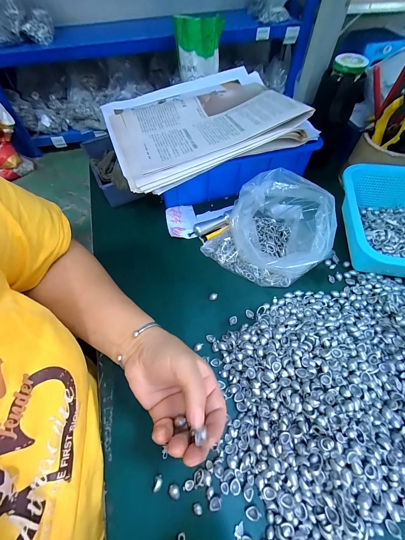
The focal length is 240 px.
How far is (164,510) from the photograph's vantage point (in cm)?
23.0

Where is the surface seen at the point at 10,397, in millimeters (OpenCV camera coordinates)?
(-124, 83, 154)

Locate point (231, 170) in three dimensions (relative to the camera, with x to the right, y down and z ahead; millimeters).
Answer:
(47, -163, 390)

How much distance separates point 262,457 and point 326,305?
19.8cm

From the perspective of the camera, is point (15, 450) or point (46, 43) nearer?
point (15, 450)

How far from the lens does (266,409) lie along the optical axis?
0.847 ft

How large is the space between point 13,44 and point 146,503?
2.587 metres

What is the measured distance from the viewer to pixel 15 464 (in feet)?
0.510

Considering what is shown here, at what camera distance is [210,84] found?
45.9 centimetres

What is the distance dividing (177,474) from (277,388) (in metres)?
0.134

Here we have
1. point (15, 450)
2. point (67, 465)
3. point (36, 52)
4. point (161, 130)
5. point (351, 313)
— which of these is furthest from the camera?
point (36, 52)

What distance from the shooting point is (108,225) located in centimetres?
41.2

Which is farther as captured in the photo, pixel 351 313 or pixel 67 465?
pixel 351 313

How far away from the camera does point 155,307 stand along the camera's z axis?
328 mm

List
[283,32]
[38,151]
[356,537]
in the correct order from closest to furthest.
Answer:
[356,537] < [283,32] < [38,151]

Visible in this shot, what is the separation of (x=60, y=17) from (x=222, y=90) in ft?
7.909

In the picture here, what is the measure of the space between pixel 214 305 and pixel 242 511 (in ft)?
0.704

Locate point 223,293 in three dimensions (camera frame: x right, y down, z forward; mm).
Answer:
(31, 35, 352)

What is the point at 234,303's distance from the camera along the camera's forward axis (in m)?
0.343

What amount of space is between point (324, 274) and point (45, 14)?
280.4cm

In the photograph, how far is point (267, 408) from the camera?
25.8 cm

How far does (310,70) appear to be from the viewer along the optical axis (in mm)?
394

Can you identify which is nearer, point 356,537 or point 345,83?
point 356,537
